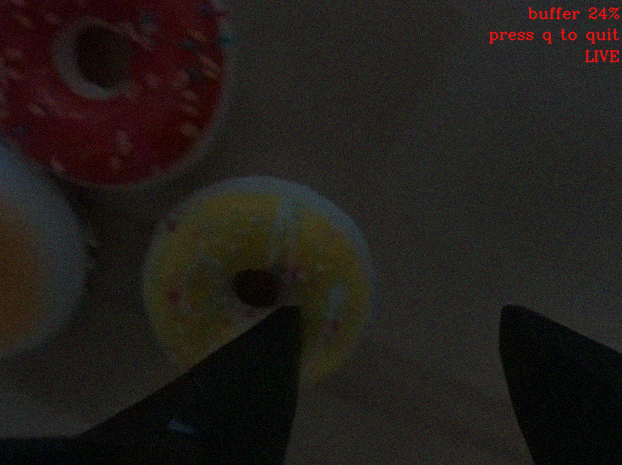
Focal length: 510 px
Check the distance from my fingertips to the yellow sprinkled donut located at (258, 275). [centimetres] 3.6
